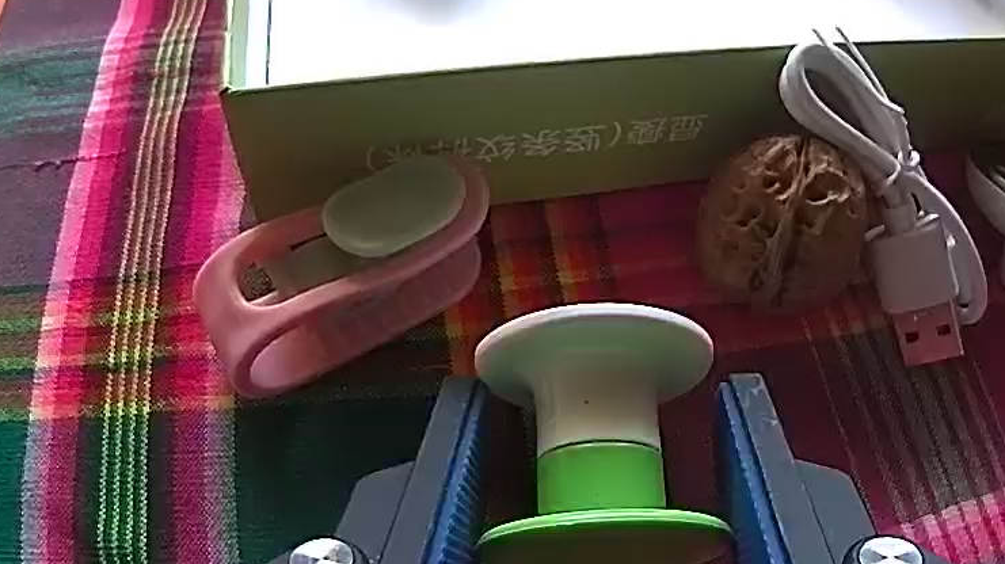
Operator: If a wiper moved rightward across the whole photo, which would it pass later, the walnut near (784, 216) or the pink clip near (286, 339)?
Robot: the walnut
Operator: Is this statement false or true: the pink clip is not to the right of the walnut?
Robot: true
